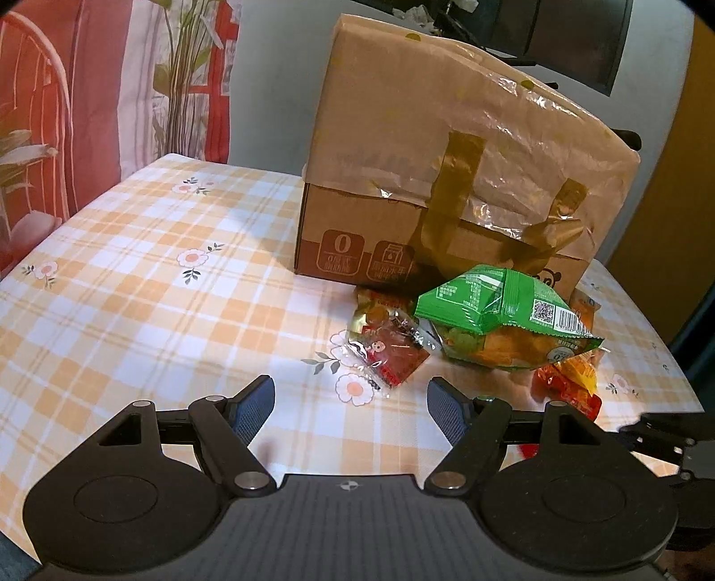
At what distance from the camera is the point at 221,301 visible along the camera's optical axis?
26.0cm

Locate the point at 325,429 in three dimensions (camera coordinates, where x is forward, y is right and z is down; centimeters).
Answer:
(19.5, -1.5, 7.8)

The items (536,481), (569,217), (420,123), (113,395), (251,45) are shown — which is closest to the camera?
(536,481)

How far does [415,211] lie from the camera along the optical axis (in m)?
0.257

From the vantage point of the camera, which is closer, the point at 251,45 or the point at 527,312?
the point at 527,312

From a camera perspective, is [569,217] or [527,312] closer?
[527,312]

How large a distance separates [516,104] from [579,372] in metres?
0.243

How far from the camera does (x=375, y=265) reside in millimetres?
293

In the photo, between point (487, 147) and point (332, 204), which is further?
point (332, 204)

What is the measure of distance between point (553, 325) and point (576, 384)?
127 millimetres

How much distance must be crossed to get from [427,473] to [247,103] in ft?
3.854

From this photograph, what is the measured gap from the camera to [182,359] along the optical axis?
20.8cm

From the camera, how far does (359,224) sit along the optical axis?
26.8 cm

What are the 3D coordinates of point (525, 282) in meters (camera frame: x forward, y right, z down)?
(0.210, 0.123, -0.014)

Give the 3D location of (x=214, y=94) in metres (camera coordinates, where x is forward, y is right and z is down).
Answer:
(0.607, -0.305, -0.473)

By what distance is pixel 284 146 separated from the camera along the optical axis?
1191 mm

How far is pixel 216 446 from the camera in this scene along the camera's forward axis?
0.070 m

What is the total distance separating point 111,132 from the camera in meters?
0.366

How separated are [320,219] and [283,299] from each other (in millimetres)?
73

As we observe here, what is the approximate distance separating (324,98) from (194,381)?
213 mm

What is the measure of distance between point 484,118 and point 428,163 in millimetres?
57

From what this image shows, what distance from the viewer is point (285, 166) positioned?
1.260 meters

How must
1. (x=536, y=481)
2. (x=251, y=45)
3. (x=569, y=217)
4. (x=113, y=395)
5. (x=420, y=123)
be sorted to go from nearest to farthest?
(x=536, y=481), (x=113, y=395), (x=420, y=123), (x=569, y=217), (x=251, y=45)
